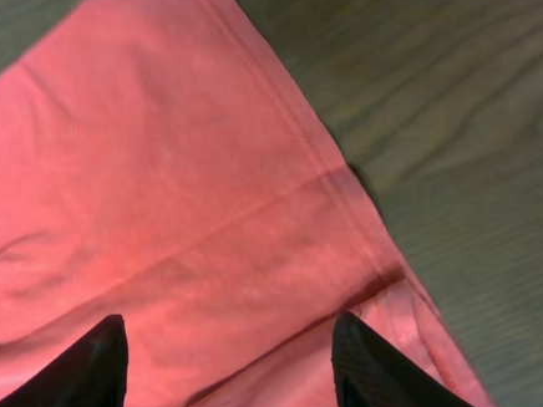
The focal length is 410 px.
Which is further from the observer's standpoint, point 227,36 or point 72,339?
point 72,339

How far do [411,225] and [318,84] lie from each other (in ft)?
0.33

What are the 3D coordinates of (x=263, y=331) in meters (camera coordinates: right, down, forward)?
(-0.006, 0.081, 0.259)

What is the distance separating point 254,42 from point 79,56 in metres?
0.12

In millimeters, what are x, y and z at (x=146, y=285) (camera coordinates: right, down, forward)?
(-83, 55, 262)

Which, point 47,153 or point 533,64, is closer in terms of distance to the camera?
point 533,64

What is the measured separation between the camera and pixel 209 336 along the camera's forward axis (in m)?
0.26

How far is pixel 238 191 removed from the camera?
253 mm

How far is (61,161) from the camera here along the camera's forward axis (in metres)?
0.26

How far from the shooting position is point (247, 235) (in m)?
0.26

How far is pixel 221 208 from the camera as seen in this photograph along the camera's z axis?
0.26 m

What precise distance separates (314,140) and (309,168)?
0.02 m

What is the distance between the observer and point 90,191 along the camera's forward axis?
0.26 m

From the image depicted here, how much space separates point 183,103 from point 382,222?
14.3 cm

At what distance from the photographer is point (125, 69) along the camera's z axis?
0.25 meters

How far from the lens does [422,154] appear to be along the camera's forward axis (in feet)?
0.80

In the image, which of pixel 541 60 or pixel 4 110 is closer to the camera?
pixel 541 60

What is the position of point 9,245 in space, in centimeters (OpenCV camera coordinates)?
(-18.5, 3.0, 26.7)

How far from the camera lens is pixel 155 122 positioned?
254 millimetres

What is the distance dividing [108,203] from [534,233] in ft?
0.84

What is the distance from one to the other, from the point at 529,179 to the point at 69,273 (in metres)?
0.29
